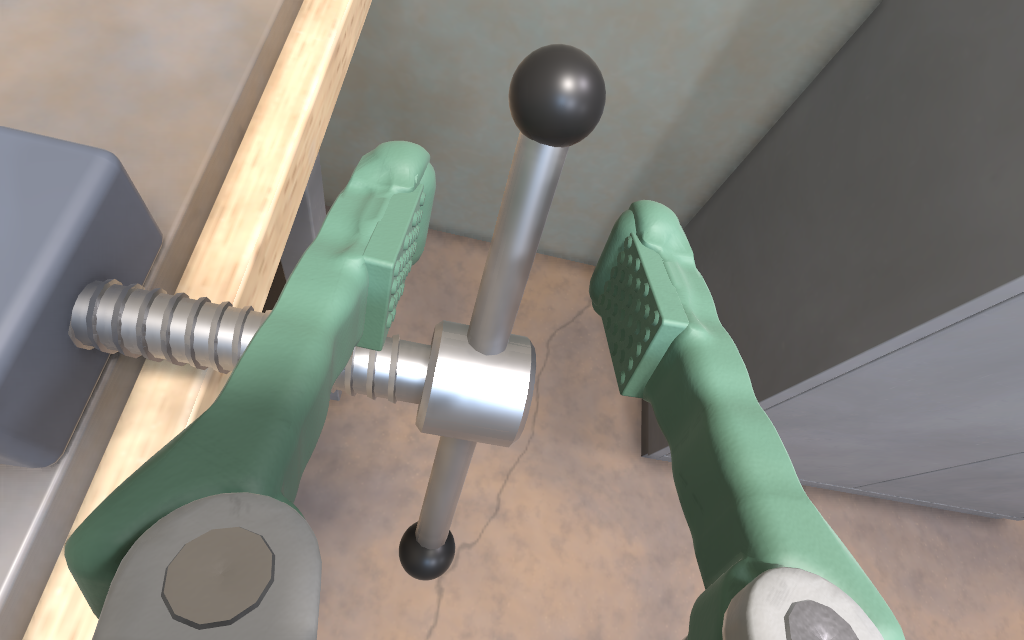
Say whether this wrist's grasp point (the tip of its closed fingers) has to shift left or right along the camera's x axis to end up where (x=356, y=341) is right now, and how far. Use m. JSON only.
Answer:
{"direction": "left", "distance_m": 0.030}

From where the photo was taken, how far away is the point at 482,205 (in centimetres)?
120.8

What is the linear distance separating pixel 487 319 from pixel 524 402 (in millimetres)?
25

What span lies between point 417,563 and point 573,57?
175 mm

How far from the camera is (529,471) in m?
1.120

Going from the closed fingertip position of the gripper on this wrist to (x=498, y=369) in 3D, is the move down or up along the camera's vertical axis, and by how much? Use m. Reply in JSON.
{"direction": "down", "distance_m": 0.035}

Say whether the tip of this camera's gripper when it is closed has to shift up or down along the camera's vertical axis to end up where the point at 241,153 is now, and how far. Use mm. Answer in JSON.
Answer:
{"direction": "up", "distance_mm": 48}

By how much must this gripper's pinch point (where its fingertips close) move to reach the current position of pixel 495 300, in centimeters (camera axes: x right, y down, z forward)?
(-0.6, 1.6, 1.4)

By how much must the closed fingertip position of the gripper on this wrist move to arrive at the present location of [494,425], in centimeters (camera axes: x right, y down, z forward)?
(-0.6, 5.0, 2.3)

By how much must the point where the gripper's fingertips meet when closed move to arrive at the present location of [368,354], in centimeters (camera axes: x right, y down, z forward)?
(-4.2, 3.1, 2.4)

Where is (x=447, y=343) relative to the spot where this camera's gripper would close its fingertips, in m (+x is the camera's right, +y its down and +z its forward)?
(-0.019, 0.028, 0.023)

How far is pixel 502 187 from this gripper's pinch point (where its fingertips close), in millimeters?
1045

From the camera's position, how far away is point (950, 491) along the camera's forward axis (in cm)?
112.5

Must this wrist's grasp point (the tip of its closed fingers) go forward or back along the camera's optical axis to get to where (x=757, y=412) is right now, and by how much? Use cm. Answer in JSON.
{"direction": "back", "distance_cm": 4.1}

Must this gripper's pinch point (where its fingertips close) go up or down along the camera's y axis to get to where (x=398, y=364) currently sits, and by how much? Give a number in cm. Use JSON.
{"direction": "down", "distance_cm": 3.4}

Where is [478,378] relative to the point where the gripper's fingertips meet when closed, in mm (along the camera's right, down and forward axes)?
(-11, 37, 20)

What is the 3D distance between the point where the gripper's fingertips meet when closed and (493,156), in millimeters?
983

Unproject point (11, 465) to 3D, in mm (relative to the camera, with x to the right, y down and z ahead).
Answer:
(-137, 40, 154)

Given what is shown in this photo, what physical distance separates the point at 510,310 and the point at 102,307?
106 millimetres

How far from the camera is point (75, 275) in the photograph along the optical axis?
14.4cm
